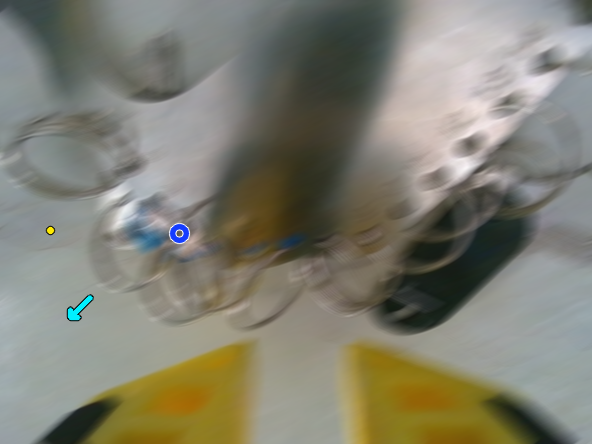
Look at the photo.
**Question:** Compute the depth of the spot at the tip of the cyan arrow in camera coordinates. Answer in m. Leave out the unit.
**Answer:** 0.118

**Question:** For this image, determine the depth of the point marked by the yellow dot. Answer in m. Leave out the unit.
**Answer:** 0.103

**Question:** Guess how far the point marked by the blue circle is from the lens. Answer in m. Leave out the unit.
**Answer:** 0.088

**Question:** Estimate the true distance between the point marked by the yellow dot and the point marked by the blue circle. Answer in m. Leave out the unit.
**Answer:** 0.044

